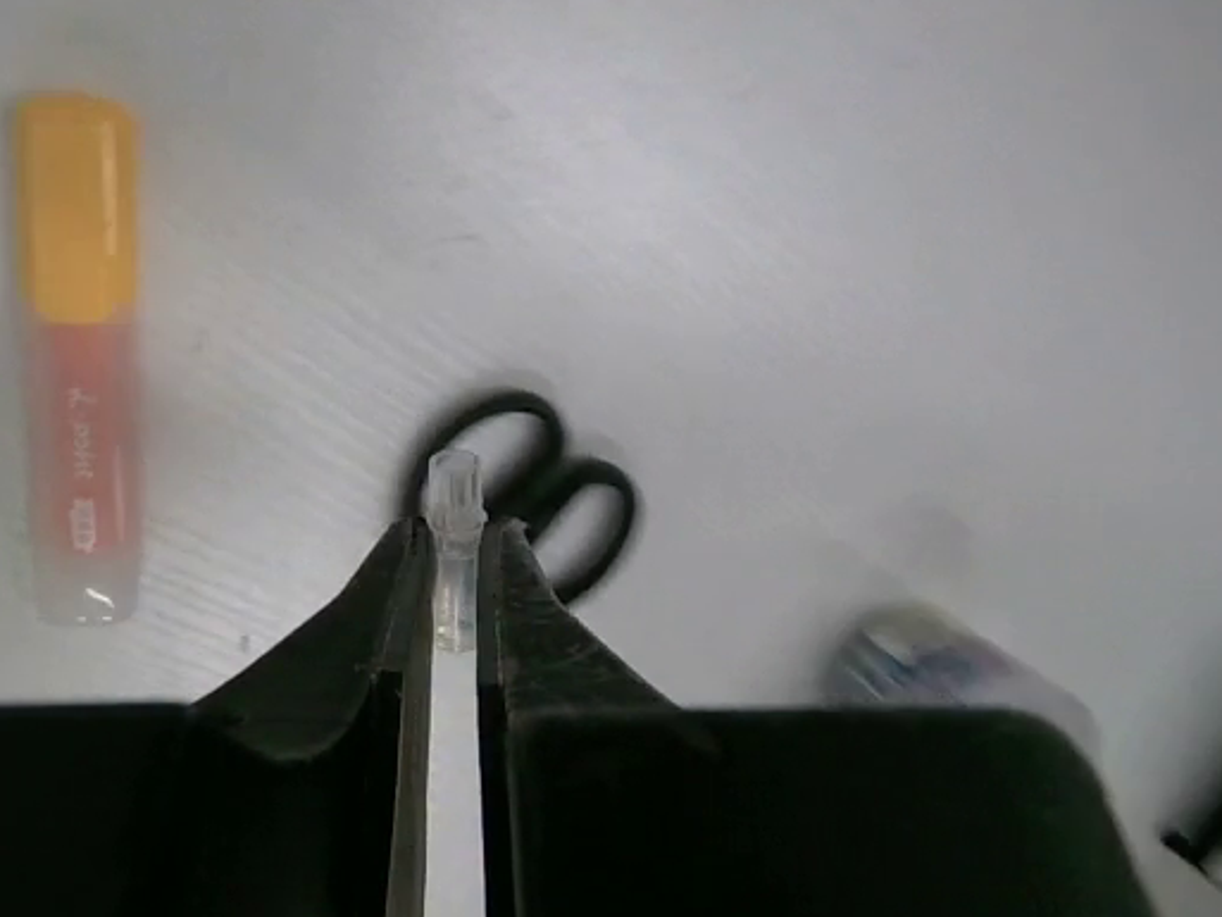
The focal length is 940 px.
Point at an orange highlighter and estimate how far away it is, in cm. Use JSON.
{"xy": [77, 141], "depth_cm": 18.3}
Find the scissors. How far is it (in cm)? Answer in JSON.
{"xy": [549, 475], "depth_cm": 24.6}
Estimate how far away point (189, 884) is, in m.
0.04
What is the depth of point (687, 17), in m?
0.23
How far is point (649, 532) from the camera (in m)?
0.27
